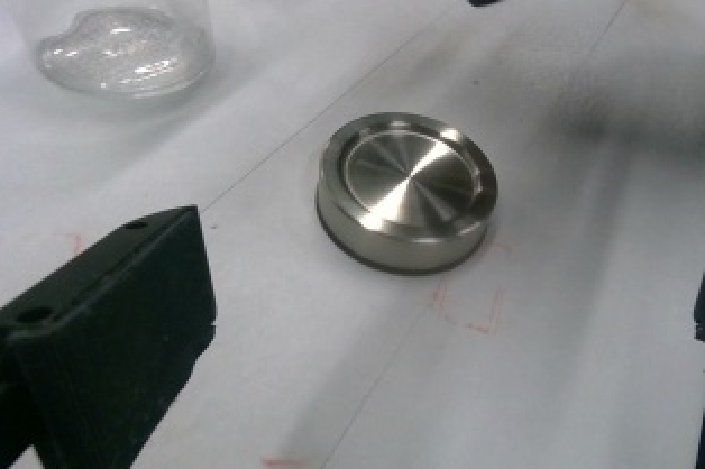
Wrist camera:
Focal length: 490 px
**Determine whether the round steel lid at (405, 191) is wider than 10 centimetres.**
No

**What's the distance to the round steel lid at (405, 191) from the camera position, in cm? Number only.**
18.8

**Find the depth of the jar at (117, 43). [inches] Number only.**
8.9

